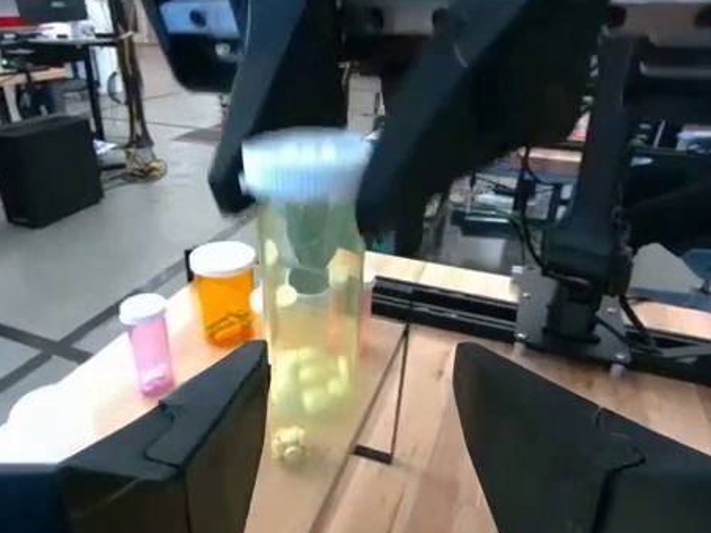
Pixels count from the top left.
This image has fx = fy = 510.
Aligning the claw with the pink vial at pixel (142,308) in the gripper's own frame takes 4.8 inches to the left and 2.6 inches down.
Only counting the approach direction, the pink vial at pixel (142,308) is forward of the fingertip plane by 7.3 inches.
